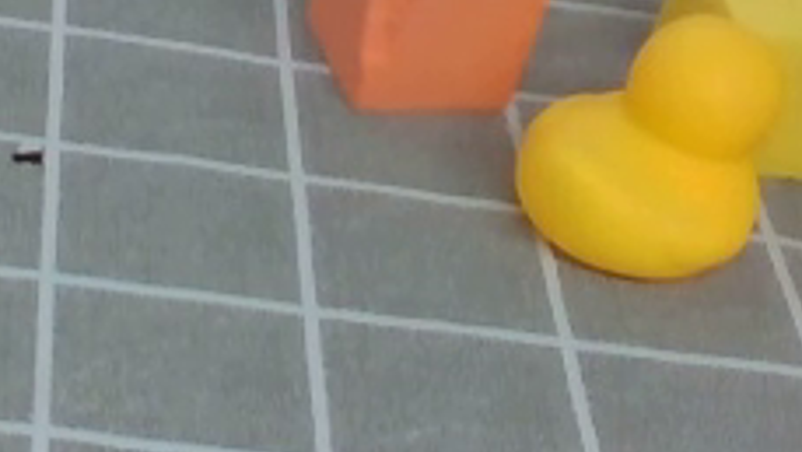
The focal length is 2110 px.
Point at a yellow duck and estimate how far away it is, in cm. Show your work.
Location: (635, 180)
Opposite edges: (617, 274), (674, 21)
Span in pixels = √((674 - 617)² + (274 - 21)²) = 259 px
Actual span ≈ 5.3 cm
Depth = focal length × actual span / span in pixels = 2110 × 5.3 / 259 = 43.2 cm
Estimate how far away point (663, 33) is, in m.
0.433
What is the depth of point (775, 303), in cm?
43.0
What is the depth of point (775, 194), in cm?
45.9
